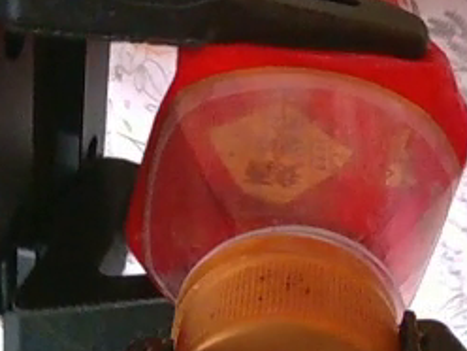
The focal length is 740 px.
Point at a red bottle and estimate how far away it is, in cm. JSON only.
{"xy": [300, 172], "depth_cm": 11.2}
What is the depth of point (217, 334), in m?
0.084
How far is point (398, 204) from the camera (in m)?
0.114
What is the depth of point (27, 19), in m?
0.117
